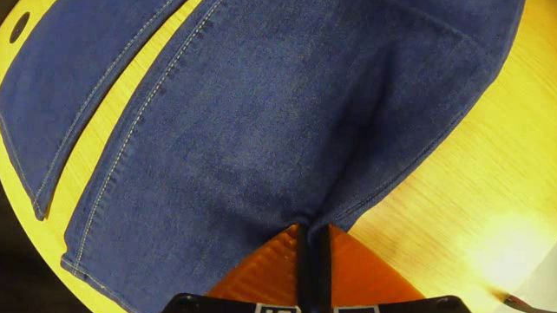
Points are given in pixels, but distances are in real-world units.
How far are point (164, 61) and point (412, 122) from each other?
17.3 centimetres

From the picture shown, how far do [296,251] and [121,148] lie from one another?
0.490 ft

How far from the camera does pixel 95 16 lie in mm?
209

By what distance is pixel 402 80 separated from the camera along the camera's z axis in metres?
0.139

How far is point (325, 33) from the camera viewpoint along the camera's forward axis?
0.496 ft

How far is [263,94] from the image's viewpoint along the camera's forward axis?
0.159 metres

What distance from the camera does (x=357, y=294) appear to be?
0.274 feet

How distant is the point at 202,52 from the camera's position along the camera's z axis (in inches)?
6.70

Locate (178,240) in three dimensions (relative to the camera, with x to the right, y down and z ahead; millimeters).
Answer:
(-67, 63, 167)

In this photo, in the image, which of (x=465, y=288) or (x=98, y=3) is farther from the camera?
(x=98, y=3)

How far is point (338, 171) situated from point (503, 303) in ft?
0.575

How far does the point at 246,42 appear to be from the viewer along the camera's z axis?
163 mm

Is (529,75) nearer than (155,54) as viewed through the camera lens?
Yes

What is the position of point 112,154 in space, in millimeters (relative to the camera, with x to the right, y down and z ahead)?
(-128, 3, 186)

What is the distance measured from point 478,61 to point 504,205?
4.22 inches

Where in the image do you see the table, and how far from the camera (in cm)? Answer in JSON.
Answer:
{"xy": [527, 152], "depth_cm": 12.7}

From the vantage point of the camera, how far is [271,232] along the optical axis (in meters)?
0.154
